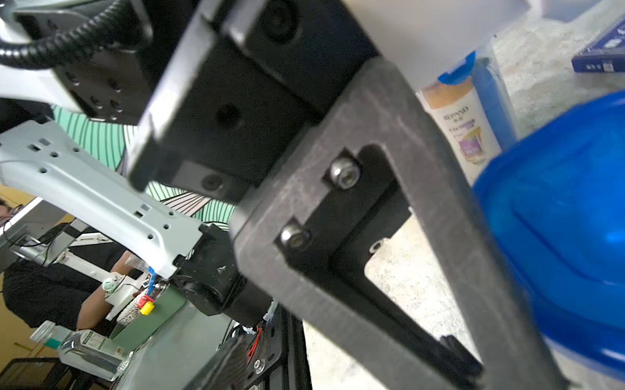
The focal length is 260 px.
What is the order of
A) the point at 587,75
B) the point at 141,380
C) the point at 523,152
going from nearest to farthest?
the point at 523,152
the point at 587,75
the point at 141,380

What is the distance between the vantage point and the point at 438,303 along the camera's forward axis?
0.226 m

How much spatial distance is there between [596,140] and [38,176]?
0.406 meters

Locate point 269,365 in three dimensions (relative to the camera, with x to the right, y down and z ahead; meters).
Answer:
(-0.050, 0.189, 0.312)

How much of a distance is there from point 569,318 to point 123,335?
868 mm

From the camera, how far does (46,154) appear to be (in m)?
0.281

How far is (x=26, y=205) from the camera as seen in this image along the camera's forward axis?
0.656 meters

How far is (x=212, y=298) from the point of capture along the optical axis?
13.97 inches

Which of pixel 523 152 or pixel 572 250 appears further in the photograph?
pixel 523 152

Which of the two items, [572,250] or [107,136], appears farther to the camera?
[107,136]

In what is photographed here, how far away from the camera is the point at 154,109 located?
0.218 ft

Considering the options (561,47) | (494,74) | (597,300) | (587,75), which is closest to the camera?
(597,300)

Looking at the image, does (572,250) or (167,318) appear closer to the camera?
(572,250)

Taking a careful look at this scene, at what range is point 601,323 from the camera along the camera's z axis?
0.186ft

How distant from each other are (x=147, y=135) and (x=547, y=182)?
12.1cm

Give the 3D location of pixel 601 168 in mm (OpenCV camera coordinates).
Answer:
(88, -7, 72)

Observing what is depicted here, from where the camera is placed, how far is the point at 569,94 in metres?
0.278

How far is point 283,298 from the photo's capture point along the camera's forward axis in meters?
0.063

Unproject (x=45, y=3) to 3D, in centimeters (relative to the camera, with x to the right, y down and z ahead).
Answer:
(-13.1, -8.8, 14.4)

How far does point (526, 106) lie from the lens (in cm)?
31.4

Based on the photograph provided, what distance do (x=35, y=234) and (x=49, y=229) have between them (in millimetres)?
26

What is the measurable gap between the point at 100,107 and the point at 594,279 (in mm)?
232

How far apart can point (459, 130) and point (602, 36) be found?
0.216m
